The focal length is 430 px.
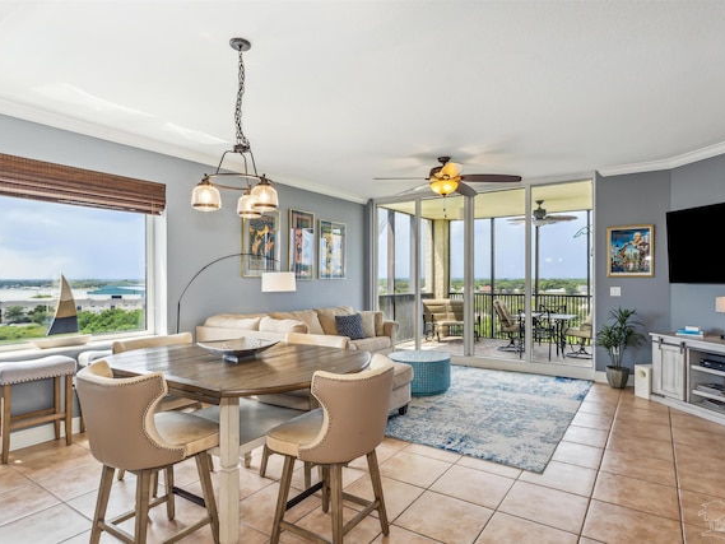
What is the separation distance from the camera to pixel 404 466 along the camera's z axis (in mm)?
2992

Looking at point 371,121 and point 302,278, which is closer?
point 371,121

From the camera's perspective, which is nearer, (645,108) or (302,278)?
(645,108)

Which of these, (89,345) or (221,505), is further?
(89,345)

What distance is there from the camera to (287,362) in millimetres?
2400

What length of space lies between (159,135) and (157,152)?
0.31 metres

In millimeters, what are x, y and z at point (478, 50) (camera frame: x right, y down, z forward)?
(672, -1286, 2494)

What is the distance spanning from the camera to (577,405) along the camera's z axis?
4.38 m

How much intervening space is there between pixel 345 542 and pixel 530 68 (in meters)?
2.92

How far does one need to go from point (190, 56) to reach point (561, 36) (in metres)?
2.11

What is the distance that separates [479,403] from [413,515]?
87.1 inches

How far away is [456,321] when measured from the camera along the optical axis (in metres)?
6.92

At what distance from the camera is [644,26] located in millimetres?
2245

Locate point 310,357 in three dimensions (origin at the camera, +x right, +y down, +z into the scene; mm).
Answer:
(-310, 506, 2544)

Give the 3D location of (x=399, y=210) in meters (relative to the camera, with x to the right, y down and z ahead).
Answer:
(0.62, -1.03, 7.26)

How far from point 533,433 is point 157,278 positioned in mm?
3804

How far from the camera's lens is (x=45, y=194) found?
345cm

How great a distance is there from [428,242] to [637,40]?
4729 millimetres

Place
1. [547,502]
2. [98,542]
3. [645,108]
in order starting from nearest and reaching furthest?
[98,542] → [547,502] → [645,108]

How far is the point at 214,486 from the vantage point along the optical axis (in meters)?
2.73

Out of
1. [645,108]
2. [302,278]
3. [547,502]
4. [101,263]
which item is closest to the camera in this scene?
[547,502]

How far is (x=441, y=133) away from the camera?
3908 mm

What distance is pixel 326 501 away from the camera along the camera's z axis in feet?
7.91
